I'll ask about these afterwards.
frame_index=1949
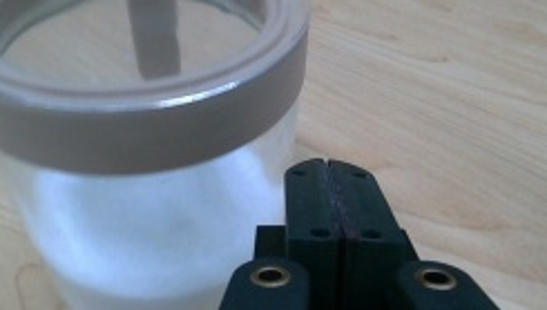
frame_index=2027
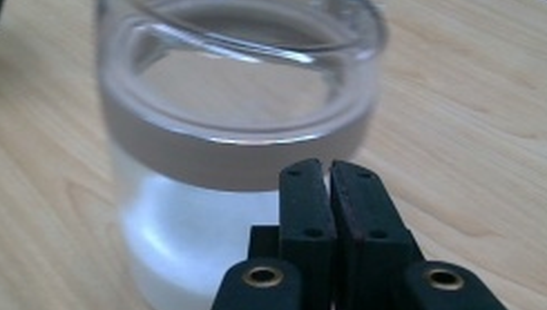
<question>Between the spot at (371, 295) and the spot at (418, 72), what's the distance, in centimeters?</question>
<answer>approx. 28 centimeters</answer>
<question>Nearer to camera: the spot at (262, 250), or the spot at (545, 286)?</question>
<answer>the spot at (262, 250)</answer>
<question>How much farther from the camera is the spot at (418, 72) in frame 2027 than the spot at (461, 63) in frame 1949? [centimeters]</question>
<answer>6 centimeters</answer>
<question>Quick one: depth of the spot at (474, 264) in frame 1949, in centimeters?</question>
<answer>approx. 17 centimeters</answer>
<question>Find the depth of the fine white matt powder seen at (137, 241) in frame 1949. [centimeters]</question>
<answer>approx. 11 centimeters</answer>
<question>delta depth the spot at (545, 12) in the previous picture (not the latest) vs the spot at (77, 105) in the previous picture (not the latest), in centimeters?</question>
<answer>approx. 24 centimeters</answer>
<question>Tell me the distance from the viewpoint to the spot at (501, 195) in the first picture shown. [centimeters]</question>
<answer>approx. 20 centimeters</answer>
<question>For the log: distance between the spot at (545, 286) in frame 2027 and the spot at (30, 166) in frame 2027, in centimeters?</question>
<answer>approx. 24 centimeters</answer>
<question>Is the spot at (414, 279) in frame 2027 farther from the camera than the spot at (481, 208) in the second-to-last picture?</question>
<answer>no</answer>
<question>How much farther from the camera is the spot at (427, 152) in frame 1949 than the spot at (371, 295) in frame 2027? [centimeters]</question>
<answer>14 centimeters</answer>
